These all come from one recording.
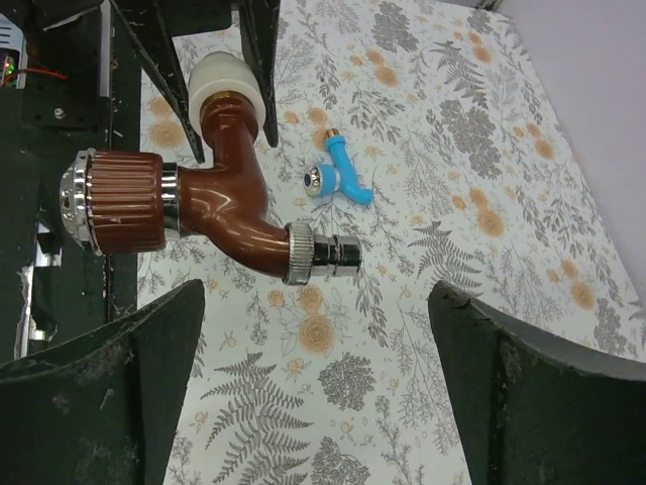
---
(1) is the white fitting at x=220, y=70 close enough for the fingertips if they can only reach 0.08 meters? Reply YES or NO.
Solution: NO
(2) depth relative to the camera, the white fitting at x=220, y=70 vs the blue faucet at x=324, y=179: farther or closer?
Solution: closer
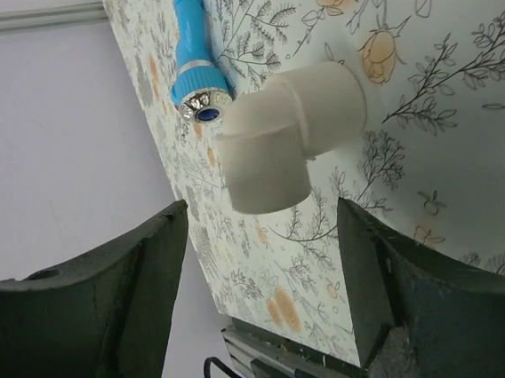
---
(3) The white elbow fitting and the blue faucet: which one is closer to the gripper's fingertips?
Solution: the white elbow fitting
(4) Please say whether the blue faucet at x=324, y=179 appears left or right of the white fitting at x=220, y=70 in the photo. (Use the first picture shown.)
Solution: right
